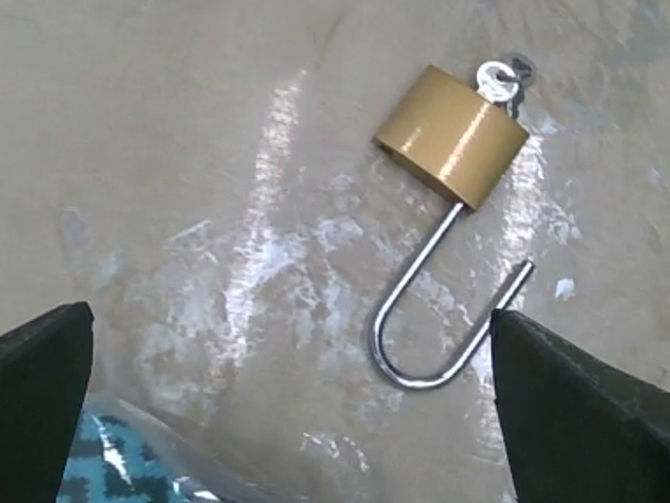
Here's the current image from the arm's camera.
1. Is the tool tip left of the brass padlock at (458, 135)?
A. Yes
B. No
A
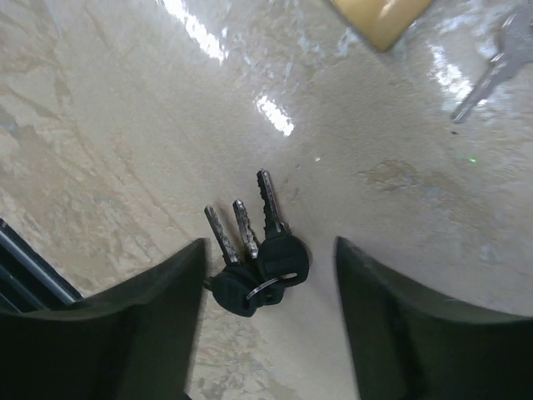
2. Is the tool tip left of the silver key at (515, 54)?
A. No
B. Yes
B
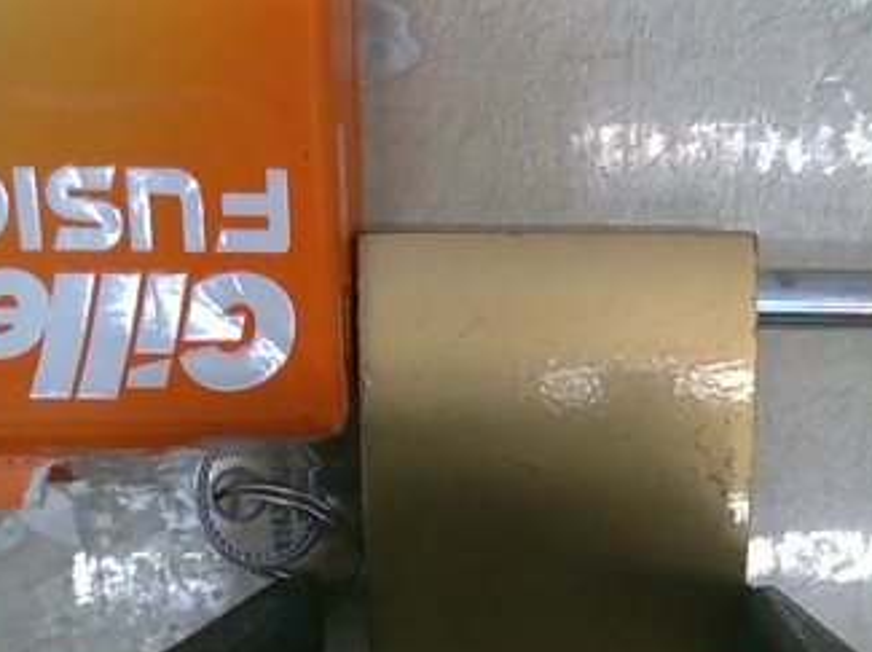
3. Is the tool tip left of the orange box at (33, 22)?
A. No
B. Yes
A
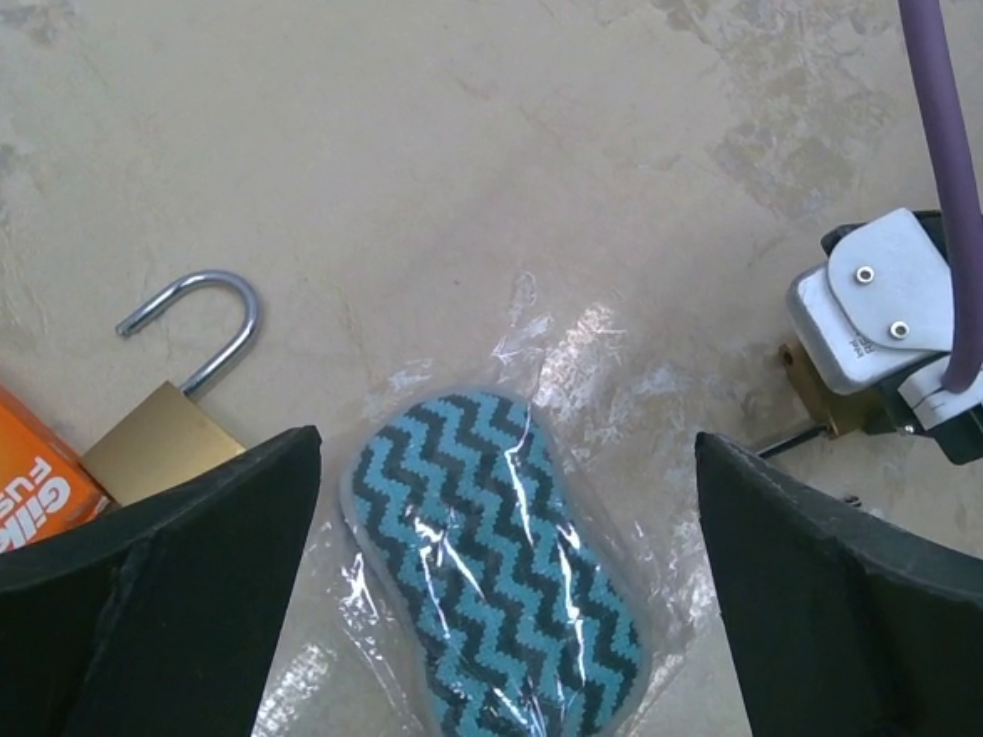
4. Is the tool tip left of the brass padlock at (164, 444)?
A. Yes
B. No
B
